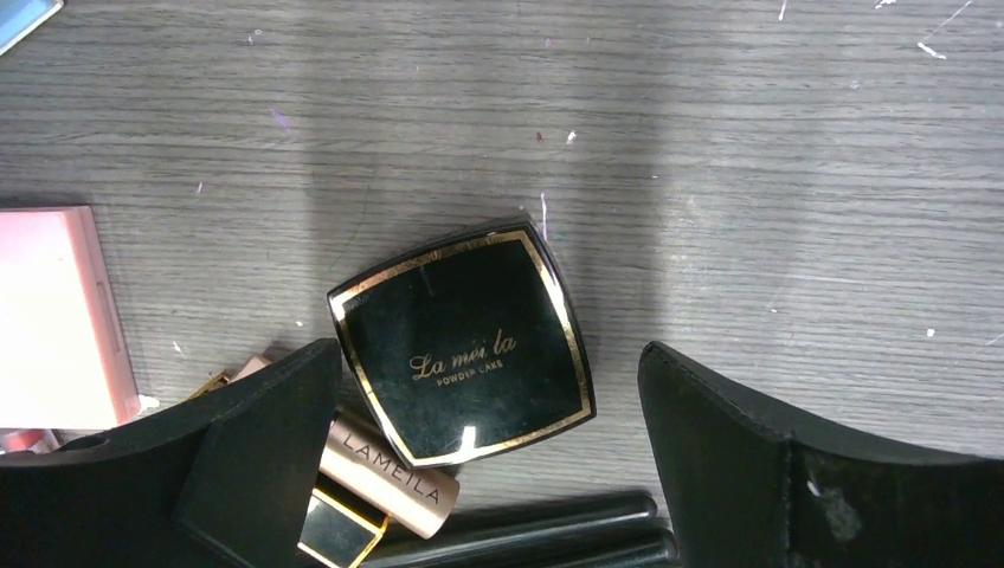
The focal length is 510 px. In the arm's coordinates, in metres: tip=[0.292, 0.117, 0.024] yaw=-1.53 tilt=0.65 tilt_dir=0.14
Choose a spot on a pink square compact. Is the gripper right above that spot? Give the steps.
Pink square compact: pixel (52, 312)
Going straight down, the gripper lands at: (485, 352)
Error right in the image ≈ -0.137 m
Error up in the image ≈ 0.009 m
Image right, in the arm's axes = (cos(yaw), sin(yaw)) = (cos(-1.53), sin(-1.53)) = (0.041, -0.999)
Image up, in the arm's axes = (-sin(yaw), cos(yaw)) = (0.999, 0.041)
Move = error right · image right + error up · image up = -0.137 · (0.041, -0.999) + 0.009 · (0.999, 0.041) = (0.003, 0.137) m
Target = tip + move = (0.292, 0.117) + (0.003, 0.137) = (0.295, 0.254) m
Length of the move = √(0.003² + 0.137²) = 0.137 m
Lined up (within 0.02 m)? 0.137 ≥ 0.02, so no
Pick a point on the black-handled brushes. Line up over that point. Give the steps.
Black-handled brushes: pixel (557, 525)
Going straight down, the gripper lands at: (485, 352)
Error right in the image ≈ 0.023 m
Error up in the image ≈ -0.066 m
Image right, in the arm's axes = (cos(yaw), sin(yaw)) = (cos(-1.53), sin(-1.53)) = (0.041, -0.999)
Image up, in the arm's axes = (-sin(yaw), cos(yaw)) = (0.999, 0.041)
Move = error right · image right + error up · image up = 0.023 · (0.041, -0.999) + (-0.066) · (0.999, 0.041) = (-0.065, -0.026) m
Target = tip + move = (0.292, 0.117) + (-0.065, -0.026) = (0.227, 0.091) m
Length of the move = √((-0.065)² + (-0.026)²) = 0.070 m
Lined up to begin with (within 0.02 m)? 0.070 ≥ 0.02, so no
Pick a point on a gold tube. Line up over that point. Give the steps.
Gold tube: pixel (384, 475)
Going straight down, the gripper lands at: (485, 352)
Error right in the image ≈ -0.032 m
Error up in the image ≈ -0.041 m
Image right, in the arm's axes = (cos(yaw), sin(yaw)) = (cos(-1.53), sin(-1.53)) = (0.041, -0.999)
Image up, in the arm's axes = (-sin(yaw), cos(yaw)) = (0.999, 0.041)
Move = error right · image right + error up · image up = -0.032 · (0.041, -0.999) + (-0.041) · (0.999, 0.041) = (-0.042, 0.030) m
Target = tip + move = (0.292, 0.117) + (-0.042, 0.030) = (0.250, 0.147) m
Length of the move = √((-0.042)² + 0.030²) = 0.052 m
Lined up to begin with (within 0.02 m)? 0.052 ≥ 0.02, so no
